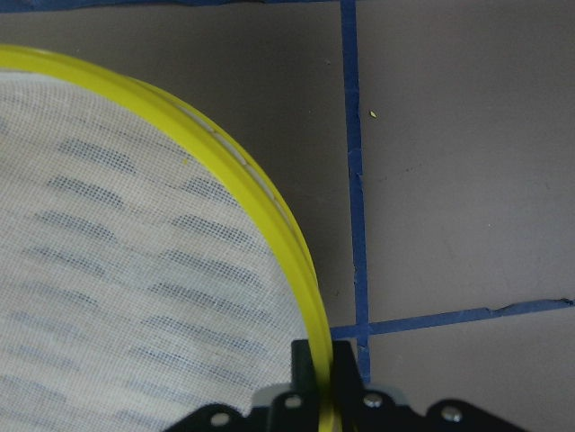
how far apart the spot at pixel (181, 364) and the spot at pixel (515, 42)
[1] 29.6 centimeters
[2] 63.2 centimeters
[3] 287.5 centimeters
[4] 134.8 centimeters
[1] 29.6 centimeters
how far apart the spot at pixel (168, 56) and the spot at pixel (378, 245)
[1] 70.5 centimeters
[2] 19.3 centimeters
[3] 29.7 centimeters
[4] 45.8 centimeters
[2] 19.3 centimeters
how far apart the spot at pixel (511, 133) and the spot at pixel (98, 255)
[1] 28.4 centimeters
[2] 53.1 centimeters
[1] 28.4 centimeters
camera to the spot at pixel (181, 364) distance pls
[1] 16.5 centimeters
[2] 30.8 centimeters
[1] 16.5 centimeters
